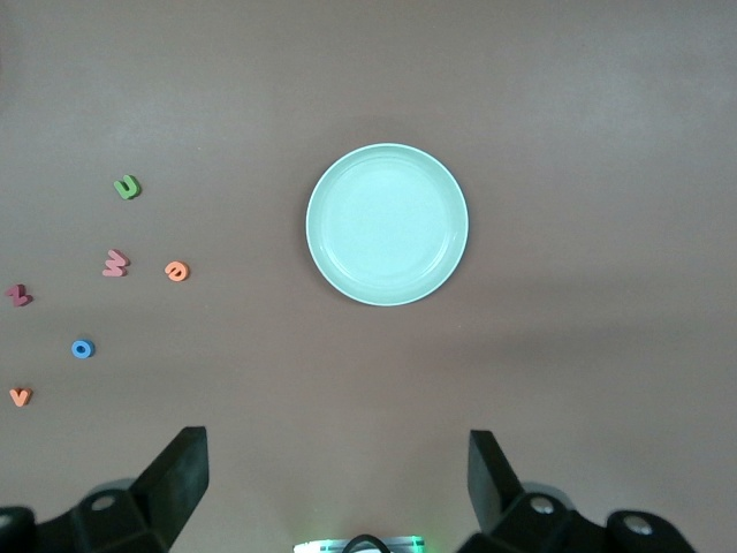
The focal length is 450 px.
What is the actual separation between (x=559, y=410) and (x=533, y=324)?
136mm

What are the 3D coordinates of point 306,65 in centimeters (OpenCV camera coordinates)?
(-7.6, -25.3, 52.6)

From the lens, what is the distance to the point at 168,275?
576 mm

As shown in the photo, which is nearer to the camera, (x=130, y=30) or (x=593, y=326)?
(x=130, y=30)

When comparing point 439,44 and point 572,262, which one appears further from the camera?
point 572,262

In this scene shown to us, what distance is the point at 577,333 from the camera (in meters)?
0.60

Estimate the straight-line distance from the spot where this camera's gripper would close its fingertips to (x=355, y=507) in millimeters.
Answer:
565

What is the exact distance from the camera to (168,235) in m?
0.56

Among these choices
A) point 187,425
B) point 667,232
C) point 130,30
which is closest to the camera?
point 130,30

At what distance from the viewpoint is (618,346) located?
0.60 meters

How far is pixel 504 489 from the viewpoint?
0.11 m

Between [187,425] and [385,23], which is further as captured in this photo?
[187,425]

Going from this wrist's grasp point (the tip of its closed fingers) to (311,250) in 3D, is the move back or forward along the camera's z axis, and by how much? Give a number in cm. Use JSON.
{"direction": "forward", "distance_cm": 38.2}

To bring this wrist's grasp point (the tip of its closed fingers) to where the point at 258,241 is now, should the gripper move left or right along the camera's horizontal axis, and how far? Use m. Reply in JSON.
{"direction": "left", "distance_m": 0.133}

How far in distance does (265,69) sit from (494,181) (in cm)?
30.9

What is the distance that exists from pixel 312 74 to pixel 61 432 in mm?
596

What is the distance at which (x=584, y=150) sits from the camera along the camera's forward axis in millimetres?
552

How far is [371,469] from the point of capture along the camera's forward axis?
641mm

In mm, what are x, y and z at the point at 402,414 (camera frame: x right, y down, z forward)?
(43, 190, 622)

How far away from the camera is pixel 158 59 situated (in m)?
0.52

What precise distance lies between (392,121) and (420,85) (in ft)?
0.18

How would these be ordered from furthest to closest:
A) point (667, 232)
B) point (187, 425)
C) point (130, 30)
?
point (187, 425), point (667, 232), point (130, 30)

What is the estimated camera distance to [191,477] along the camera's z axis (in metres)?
0.14

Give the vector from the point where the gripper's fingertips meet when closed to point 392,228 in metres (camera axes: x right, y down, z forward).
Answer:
(0.037, -0.122, 0.398)

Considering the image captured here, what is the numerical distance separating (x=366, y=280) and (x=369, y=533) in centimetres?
39.3

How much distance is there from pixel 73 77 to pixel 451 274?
1.701ft

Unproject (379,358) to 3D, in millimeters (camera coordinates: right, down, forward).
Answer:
(11, 109, 605)
